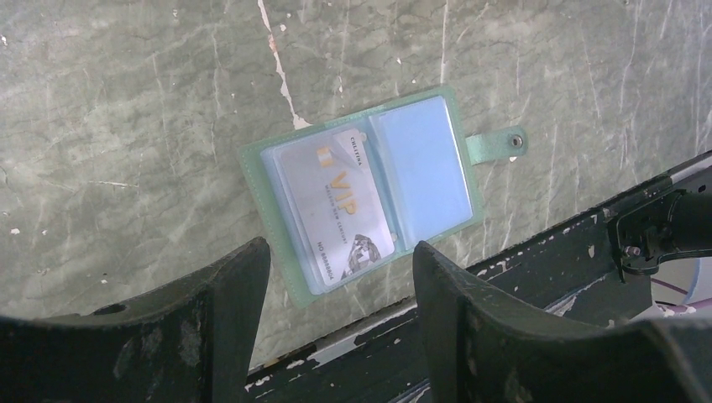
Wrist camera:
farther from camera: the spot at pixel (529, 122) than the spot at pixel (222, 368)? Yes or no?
Yes.
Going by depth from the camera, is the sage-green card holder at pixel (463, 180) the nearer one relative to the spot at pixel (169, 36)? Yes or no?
No.
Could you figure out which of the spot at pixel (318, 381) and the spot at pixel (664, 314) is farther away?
The farther one is the spot at pixel (664, 314).
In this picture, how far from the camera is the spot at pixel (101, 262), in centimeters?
18.6cm from the camera.
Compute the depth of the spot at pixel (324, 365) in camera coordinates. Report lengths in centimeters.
The depth is 23.9cm.
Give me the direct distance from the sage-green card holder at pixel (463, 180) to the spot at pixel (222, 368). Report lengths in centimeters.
Estimated: 21.5cm.
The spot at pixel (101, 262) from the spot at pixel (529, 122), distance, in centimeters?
I'd say 31.9cm.
